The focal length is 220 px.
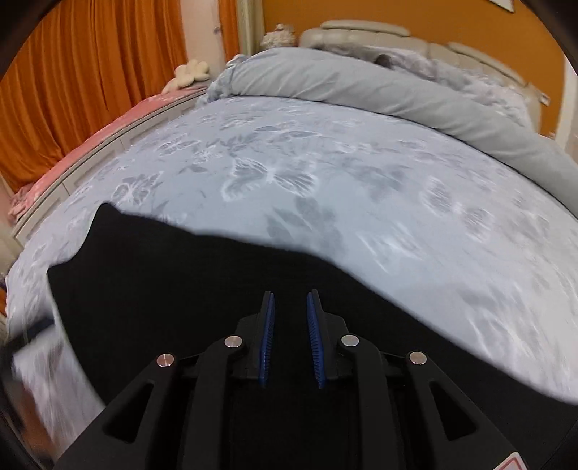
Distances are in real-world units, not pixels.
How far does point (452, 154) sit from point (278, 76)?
2.156 ft

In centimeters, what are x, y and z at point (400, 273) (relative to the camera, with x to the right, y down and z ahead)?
(11.2, 3.0, 20.8)

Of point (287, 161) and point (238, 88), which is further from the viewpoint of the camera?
point (238, 88)

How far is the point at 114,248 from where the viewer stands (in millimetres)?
227

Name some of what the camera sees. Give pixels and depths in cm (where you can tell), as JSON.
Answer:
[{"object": "padded headboard", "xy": [397, 40]}, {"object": "pink-topped bench", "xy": [108, 134]}, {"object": "rolled grey duvet", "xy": [379, 90], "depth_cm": 53.9}, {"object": "pants", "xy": [181, 282], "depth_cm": 19.4}]

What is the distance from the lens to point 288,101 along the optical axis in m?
0.67

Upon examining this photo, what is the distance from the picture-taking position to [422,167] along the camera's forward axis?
34.6 centimetres

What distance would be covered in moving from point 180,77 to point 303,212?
2105 mm

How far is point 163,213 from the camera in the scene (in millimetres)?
293

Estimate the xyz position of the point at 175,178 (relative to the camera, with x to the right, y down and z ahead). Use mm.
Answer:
(-208, -119, 358)

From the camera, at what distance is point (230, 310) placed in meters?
0.18

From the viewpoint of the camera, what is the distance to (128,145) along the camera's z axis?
3.575ft

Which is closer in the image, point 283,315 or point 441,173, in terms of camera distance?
point 283,315

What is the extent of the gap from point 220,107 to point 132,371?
82.4 cm

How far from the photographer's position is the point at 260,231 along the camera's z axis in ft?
0.84

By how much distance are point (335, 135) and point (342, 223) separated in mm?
275

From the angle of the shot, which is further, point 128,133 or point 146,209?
point 128,133

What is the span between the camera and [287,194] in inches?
11.80
